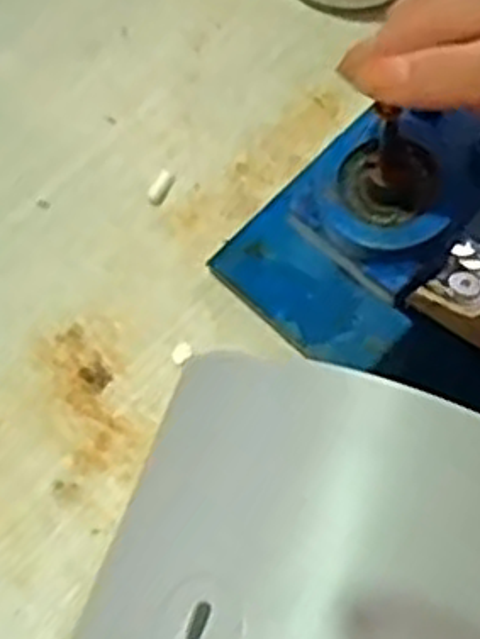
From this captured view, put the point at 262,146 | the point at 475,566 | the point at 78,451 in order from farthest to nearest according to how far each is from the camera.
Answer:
the point at 262,146 → the point at 78,451 → the point at 475,566

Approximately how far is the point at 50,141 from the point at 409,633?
40.0 centimetres

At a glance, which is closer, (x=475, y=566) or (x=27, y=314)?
(x=475, y=566)

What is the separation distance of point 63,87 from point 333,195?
12.18 inches

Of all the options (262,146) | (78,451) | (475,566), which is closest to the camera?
(475,566)

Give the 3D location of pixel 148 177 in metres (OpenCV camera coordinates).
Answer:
(-0.051, -0.079, 0.569)

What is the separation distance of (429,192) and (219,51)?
29.9 centimetres

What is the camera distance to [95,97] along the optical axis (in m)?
0.593

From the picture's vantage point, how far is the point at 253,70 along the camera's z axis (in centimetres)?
59.0

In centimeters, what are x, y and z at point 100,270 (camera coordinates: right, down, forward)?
(-7.3, -2.7, 55.3)

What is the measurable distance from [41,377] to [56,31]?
0.215m

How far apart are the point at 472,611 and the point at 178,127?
1.239 ft

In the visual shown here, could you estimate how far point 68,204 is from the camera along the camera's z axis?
0.567 meters

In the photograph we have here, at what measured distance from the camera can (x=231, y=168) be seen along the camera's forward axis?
56.8cm

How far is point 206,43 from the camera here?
599mm

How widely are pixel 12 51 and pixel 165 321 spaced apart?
0.201 meters

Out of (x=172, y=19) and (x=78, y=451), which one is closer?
(x=78, y=451)

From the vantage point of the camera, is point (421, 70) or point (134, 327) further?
point (134, 327)

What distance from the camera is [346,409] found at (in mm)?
284

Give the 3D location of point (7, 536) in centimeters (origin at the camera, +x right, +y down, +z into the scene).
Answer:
(-10.9, 10.1, 51.3)

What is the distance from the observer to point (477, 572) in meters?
0.265

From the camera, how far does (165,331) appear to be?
1.758 ft

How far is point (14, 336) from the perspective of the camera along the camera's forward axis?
546 millimetres
